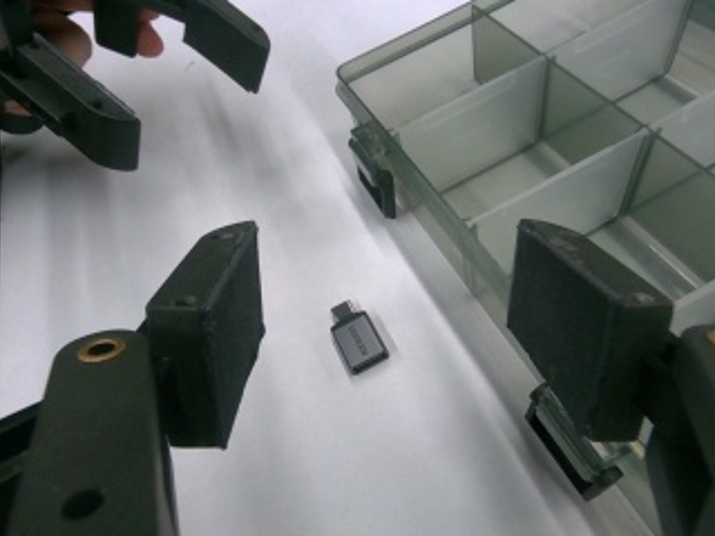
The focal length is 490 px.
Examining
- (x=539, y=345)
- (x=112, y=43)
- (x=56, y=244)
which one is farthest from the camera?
(x=56, y=244)

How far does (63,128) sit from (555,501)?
179 mm

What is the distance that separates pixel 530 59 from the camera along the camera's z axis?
17.9cm

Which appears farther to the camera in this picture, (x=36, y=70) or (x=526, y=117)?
(x=526, y=117)

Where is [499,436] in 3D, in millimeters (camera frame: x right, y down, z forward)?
(43, 51, 146)

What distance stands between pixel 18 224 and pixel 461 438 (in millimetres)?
254

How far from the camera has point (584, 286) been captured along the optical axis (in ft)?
0.247

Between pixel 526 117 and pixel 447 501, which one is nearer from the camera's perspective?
pixel 447 501

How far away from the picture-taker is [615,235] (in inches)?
6.81

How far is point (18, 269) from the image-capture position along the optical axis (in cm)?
24.1

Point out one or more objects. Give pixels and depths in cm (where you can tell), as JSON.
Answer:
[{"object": "small dark adapter plug", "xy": [358, 338], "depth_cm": 16.6}, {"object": "open grey compartment box", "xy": [595, 144]}]

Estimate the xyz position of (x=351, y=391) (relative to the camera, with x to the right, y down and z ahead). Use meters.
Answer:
(-0.002, 0.042, 0.165)

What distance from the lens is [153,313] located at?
67mm

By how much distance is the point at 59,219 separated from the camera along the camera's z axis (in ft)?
0.833

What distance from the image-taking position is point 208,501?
0.512 ft

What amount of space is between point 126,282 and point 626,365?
0.205 meters

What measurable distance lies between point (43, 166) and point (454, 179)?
24.4 centimetres

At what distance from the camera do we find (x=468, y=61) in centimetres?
21.8
